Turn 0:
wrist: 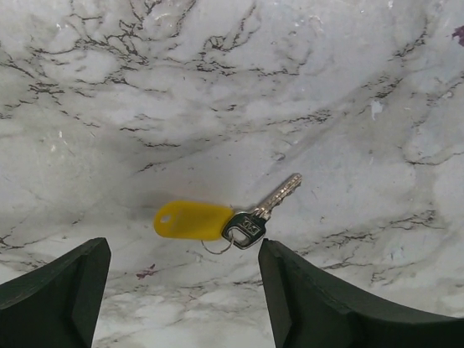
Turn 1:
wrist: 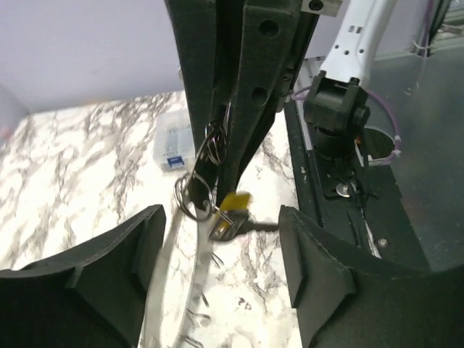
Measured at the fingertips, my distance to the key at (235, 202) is 1 inch.
